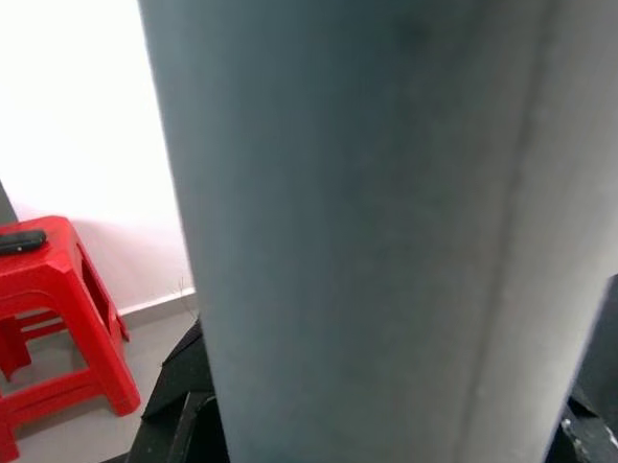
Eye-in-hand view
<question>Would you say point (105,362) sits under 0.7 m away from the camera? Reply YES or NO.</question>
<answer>NO</answer>
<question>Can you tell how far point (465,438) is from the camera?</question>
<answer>0.053 m</answer>
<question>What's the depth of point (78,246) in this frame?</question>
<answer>1.020 m</answer>
